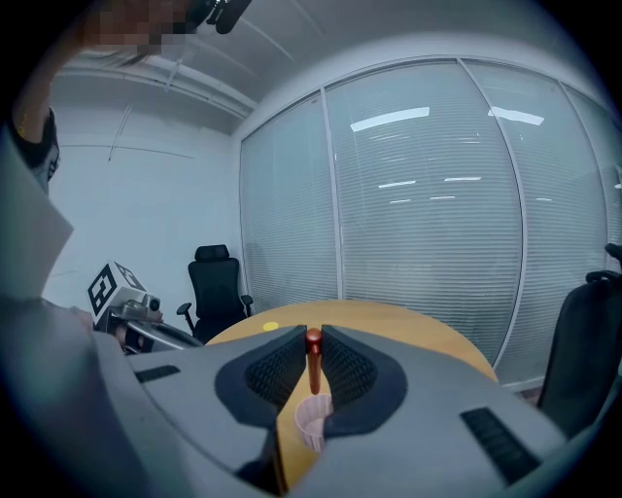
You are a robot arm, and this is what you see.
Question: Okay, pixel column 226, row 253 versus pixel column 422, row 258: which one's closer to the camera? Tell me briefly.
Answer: Pretty sure it's pixel column 422, row 258.

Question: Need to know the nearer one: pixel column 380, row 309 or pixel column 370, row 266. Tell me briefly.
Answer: It looks like pixel column 380, row 309 is nearer.

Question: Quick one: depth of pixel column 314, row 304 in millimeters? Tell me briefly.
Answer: Approximately 873 millimeters.

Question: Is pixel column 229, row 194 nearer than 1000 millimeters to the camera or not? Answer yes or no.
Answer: No.

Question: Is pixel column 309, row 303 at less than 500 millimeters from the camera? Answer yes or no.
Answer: No.

